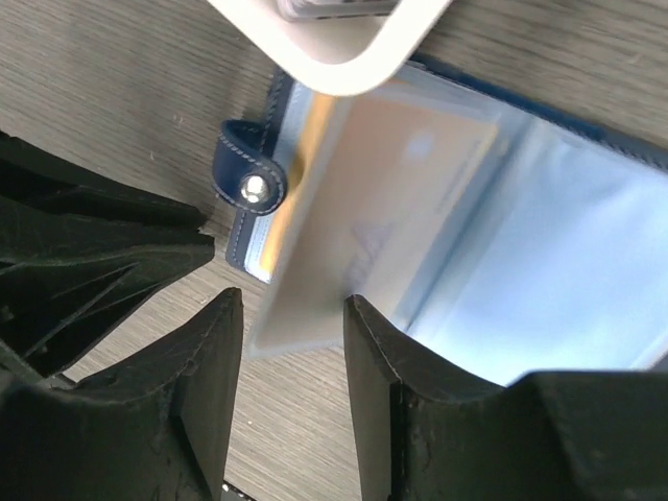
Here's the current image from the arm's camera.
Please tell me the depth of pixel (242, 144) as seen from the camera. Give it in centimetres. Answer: Roughly 14.9 cm
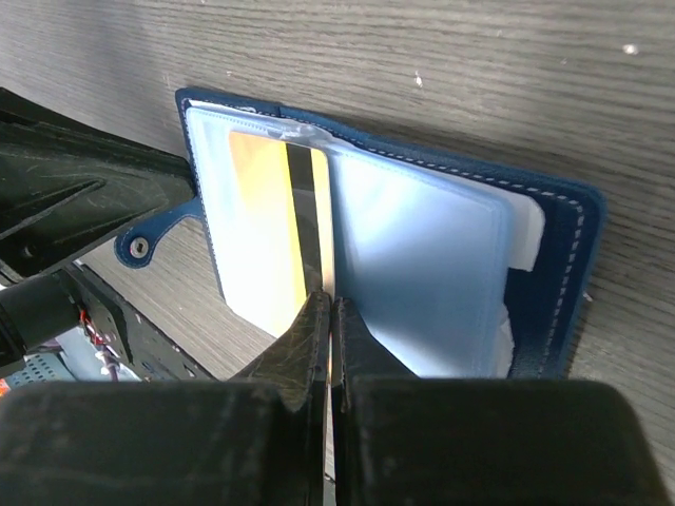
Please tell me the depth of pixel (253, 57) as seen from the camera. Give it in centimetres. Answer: Roughly 14.8 cm
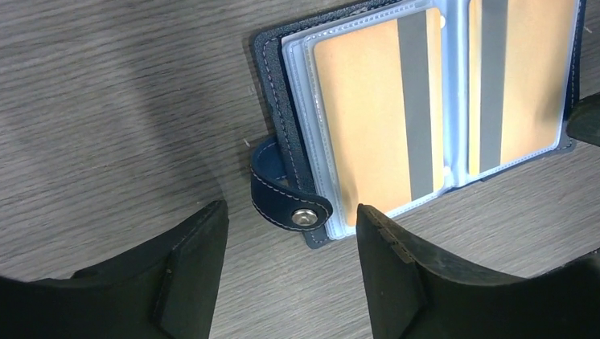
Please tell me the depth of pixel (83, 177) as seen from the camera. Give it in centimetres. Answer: Roughly 12.8 cm
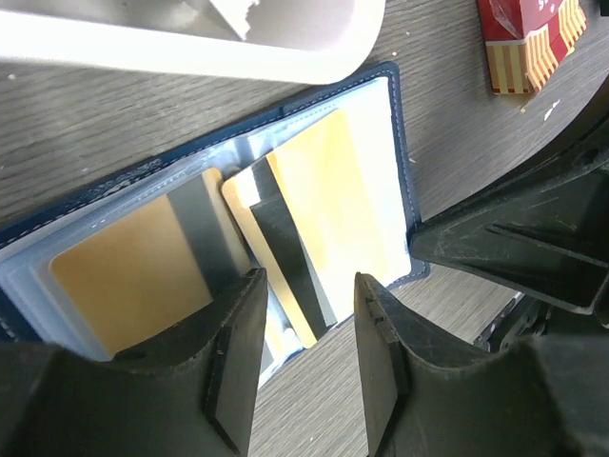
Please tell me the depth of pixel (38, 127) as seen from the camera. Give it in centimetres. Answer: Roughly 10.2 cm
